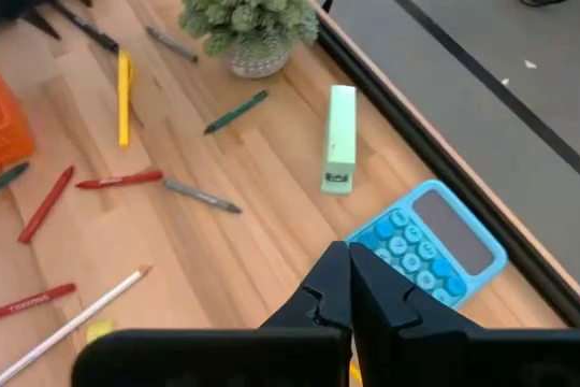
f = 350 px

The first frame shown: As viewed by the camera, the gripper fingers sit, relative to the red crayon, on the right.
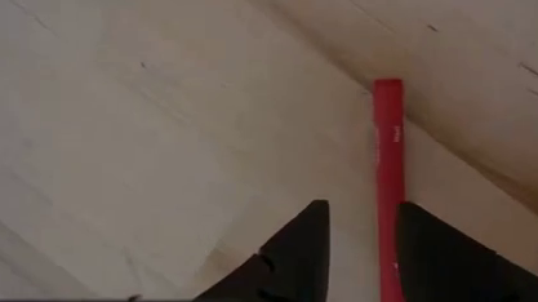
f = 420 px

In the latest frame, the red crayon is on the right.
